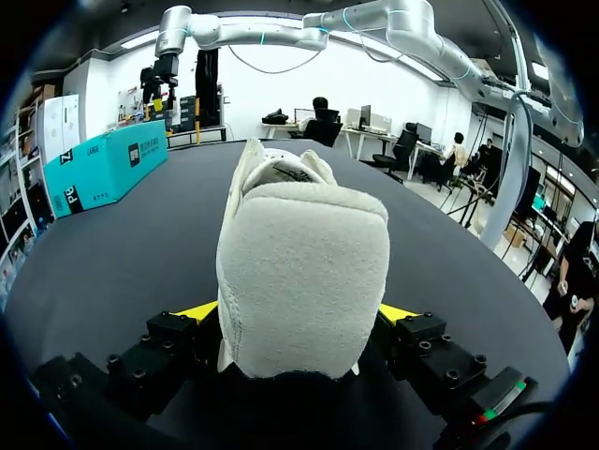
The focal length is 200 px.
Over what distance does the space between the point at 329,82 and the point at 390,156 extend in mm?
1699

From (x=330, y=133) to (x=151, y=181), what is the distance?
2.221 metres

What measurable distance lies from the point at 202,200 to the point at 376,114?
3873 mm

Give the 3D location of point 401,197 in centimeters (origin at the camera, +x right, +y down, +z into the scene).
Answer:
(22.6, -7.0, 38.3)

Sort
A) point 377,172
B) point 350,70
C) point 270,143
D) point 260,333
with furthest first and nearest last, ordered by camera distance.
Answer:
point 350,70
point 270,143
point 377,172
point 260,333

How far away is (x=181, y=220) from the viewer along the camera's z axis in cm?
25.0

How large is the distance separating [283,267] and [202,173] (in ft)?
1.501

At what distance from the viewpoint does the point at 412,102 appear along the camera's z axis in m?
3.047

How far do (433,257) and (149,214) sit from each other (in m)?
0.432

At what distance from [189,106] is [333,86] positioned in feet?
7.460

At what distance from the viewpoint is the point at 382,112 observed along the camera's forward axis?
3.089m

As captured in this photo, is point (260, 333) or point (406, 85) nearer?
point (260, 333)

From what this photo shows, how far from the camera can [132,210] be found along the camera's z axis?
267mm

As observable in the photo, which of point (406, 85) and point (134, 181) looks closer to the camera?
point (134, 181)

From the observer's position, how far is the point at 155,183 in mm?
377

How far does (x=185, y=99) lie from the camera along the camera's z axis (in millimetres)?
1896

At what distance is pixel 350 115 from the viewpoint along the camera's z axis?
9.814 feet

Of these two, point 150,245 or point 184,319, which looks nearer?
point 184,319

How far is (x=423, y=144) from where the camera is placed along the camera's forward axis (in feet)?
10.512

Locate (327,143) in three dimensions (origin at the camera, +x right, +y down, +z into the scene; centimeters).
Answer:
(37.5, -109.9, 234.9)

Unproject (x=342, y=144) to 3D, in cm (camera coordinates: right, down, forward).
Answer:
(77.1, -147.8, 316.4)

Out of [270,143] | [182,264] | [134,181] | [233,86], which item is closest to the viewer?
[182,264]

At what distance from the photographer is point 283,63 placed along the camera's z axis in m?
2.234
